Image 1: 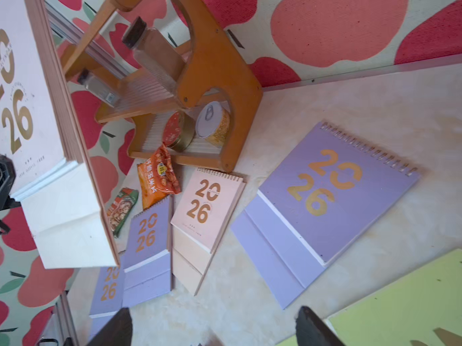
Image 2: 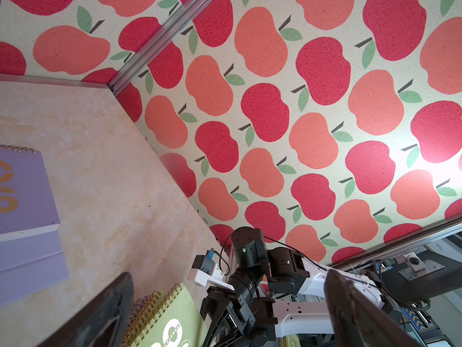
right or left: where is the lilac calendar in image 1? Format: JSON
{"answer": "right"}
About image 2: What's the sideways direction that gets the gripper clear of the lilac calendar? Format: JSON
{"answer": "right"}
